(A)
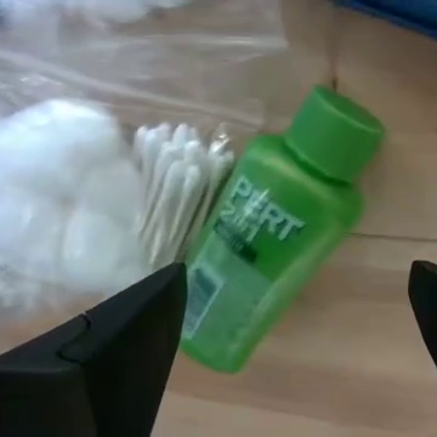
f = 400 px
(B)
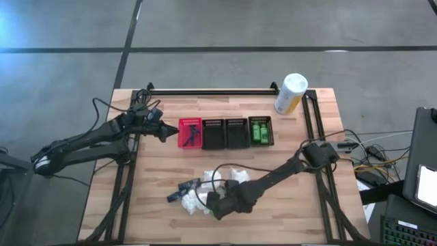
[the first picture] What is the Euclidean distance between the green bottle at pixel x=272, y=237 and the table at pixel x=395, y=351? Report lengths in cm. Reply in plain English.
Just about 6.9 centimeters.
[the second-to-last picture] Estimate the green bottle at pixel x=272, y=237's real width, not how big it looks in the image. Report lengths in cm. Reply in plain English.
It's about 3.5 centimeters across.
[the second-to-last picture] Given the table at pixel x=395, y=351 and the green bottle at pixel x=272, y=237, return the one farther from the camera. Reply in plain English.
The table lies farther out.
